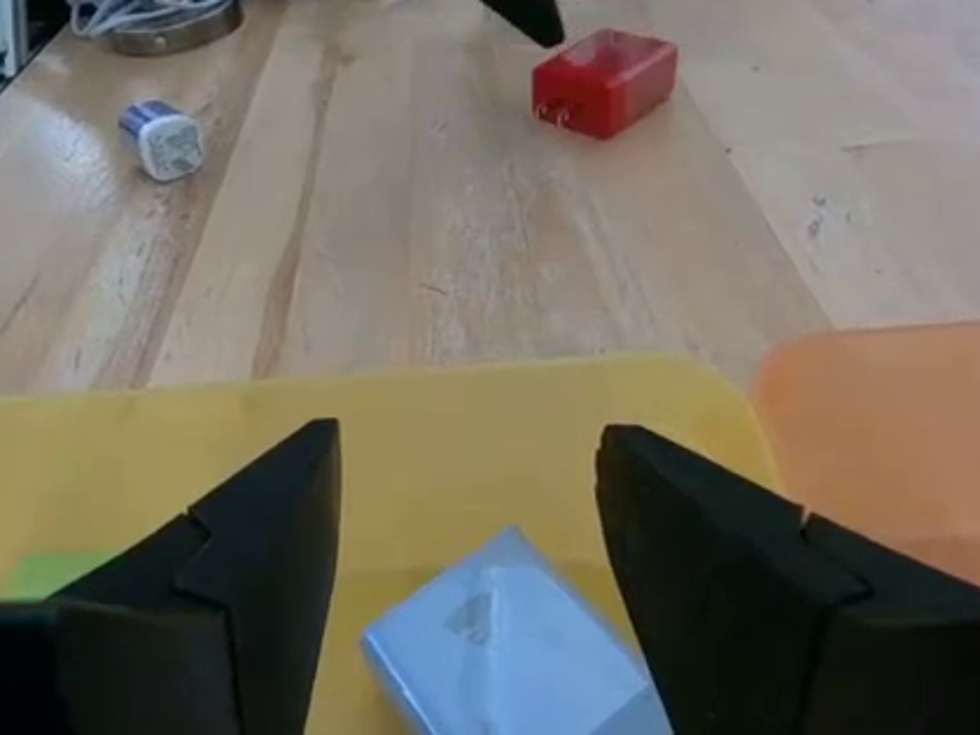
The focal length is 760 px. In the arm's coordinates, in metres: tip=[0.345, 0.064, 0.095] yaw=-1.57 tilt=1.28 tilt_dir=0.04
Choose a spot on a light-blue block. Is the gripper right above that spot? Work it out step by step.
Light-blue block: pixel (514, 631)
Going straight down, the gripper lands at: (502, 687)
Gap right in the picture ~ 0.003 m
Gap up in the picture ~ 0.012 m
Picture right, in the arm's axes = (cos(yaw), sin(yaw)) = (cos(-1.57), sin(-1.57)) = (0.001, -1.000)
Picture up, in the arm's axes = (-sin(yaw), cos(yaw)) = (1.000, 0.001)
Move = gap right * picture right + gap up * picture up = 0.003 * (0.001, -1.000) + 0.012 * (1.000, 0.001) = (0.012, -0.003) m
Goal = tip + move = (0.345, 0.064) + (0.012, -0.003) = (0.357, 0.061) m
Length of the move = sqrt(0.012**2 + (-0.003)**2) = 0.012 m
Lined up (within 0.02 m)? 0.012 < 0.02, so yes
